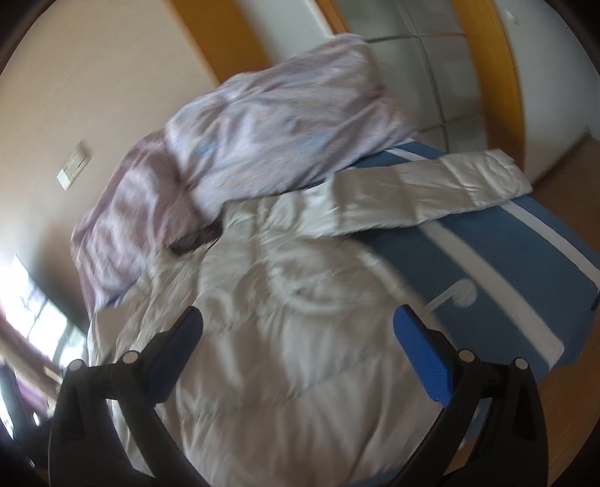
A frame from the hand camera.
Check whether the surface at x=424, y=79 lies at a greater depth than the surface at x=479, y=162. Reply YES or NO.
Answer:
YES.
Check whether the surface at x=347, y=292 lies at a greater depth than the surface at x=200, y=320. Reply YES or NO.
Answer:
YES.
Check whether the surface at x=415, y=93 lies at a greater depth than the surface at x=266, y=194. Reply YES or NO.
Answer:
YES.
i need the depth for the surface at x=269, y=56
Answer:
~453 mm.
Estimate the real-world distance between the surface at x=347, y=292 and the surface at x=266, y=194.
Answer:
~336 mm.
